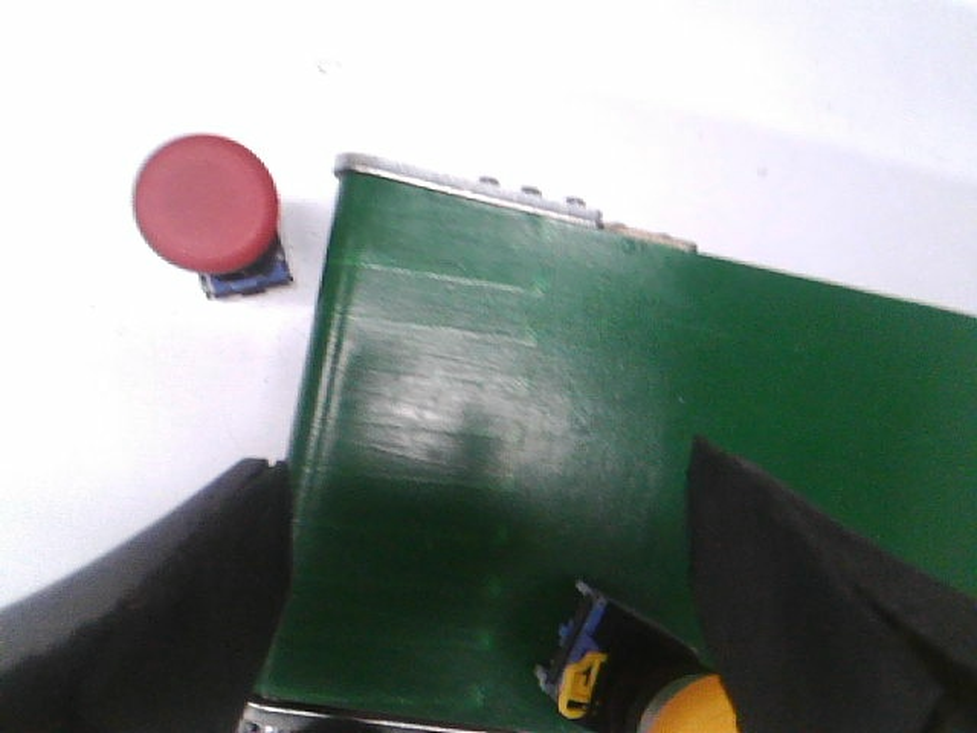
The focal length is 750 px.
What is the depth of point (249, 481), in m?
0.104
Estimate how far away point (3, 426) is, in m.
0.265
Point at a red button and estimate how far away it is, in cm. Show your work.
Pixel: (205, 202)
Edges: (135, 204), (277, 204)
Apparent size = 277 − 135 = 142 px
Actual size ≈ 3.8 cm
Depth = focal length × actual size ÷ apparent size = 750 × 3.8 ÷ 142 = 20.1 cm
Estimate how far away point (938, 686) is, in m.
0.064
